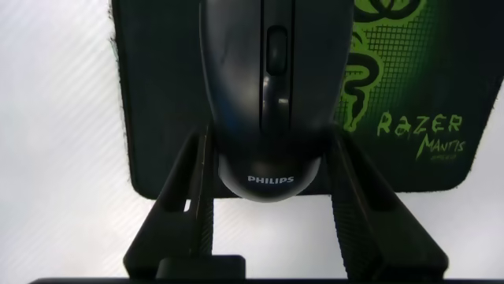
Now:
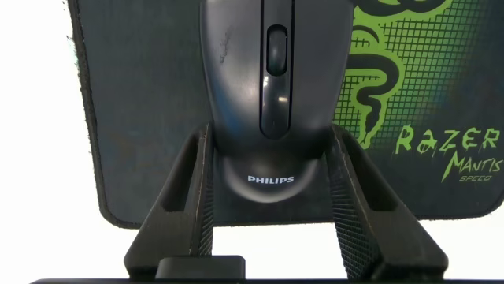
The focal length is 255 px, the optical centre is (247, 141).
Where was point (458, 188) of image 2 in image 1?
[430, 166]
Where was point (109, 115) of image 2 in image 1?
[141, 103]
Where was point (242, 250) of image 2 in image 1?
[250, 218]
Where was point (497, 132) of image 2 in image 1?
[460, 118]
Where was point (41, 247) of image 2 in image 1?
[81, 215]
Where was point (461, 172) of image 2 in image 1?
[432, 151]
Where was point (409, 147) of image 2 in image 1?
[388, 130]
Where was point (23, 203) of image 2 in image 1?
[68, 178]
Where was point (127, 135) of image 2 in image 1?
[156, 120]
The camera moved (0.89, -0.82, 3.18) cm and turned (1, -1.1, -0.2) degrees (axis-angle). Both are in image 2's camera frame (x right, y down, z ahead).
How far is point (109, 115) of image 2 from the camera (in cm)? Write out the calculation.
Match in image 1: (141, 103)
Lens distortion: small
Corrected for the turn = (141, 103) rotated by (-1, 1.1, 0.2) degrees = (147, 107)
Shift in x = 147 - 109 = 38 px
Pixels from centre = 147 - 247 = -100 px
Depth = (focal length * move right - pixels from centre * move ahead) / shift = (255 * 0.89 - (-100) * 3.18) / 38 = (226.95 - (-318)) / 38 = 544.95 / 38 = 14.3 cm
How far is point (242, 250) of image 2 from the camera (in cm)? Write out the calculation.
Match in image 1: (250, 218)
Lens distortion: small
Corrected for the turn = (250, 218) rotated by (-1, 1.1, 0.2) degrees = (255, 223)
Shift in y = 223 - 250 = -27 px
Pixels from centre = 223 - 141 = 82 px
Depth = (focal length * move down - pixels from centre * move ahead) / shift = (255 * (-0.82) - 82 * 3.18) / (-27) = (-209.1 - 260.76) / (-27) = -469.86 / (-27) = 17.4 cm
